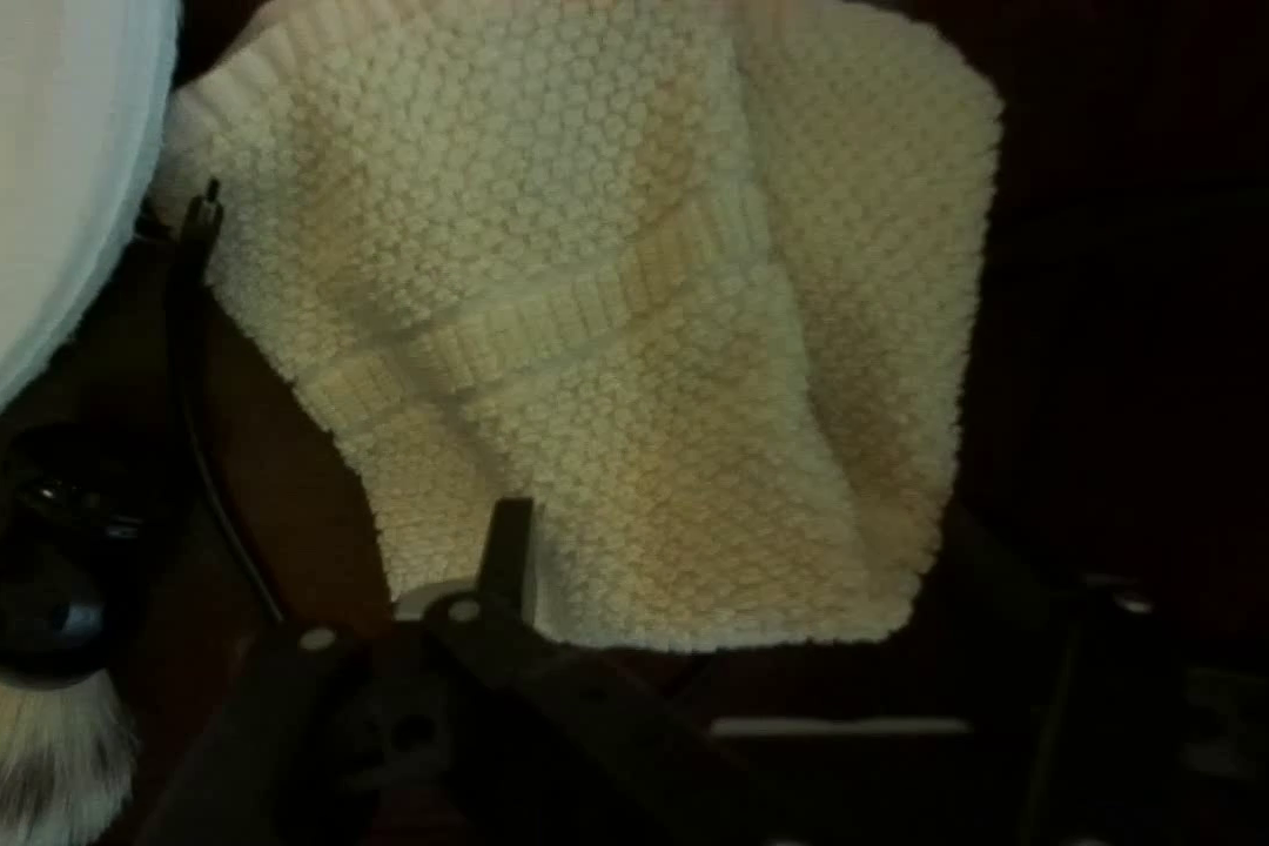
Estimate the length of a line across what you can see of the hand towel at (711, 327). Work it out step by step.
Real size: about 15.3 cm
Endpoints: (236, 327), (972, 327)
Size in pixels = 972 - 236 = 736 px
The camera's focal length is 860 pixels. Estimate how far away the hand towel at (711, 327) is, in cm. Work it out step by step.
Distance from the camera = focal length * real size / size in pixels = 860 * 15.3 / 736 = 17.9 cm
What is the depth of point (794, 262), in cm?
16.4
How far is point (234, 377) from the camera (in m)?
0.21
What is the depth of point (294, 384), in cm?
19.4
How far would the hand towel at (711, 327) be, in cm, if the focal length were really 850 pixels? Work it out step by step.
Distance from the camera = focal length * real size / size in pixels = 850 * 15.3 / 736 = 17.7 cm
